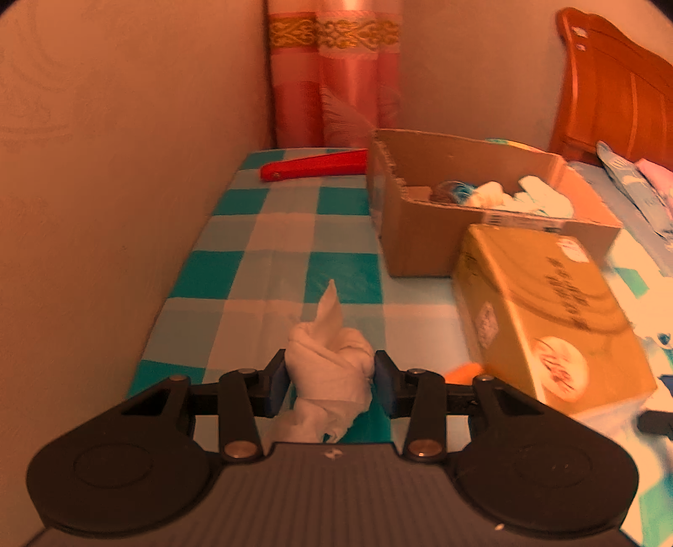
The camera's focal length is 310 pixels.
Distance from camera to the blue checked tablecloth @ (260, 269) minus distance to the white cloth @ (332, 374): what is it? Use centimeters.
Around 11.5 cm, I think.
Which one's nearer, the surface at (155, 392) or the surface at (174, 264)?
Going with the surface at (155, 392).
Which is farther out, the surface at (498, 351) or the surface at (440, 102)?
The surface at (440, 102) is further.
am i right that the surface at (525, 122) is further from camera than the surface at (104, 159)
Yes.
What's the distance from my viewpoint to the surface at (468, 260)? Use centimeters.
I'd estimate 18.5 cm.
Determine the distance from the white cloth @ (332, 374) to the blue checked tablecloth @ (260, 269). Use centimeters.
Close to 13.6 cm.
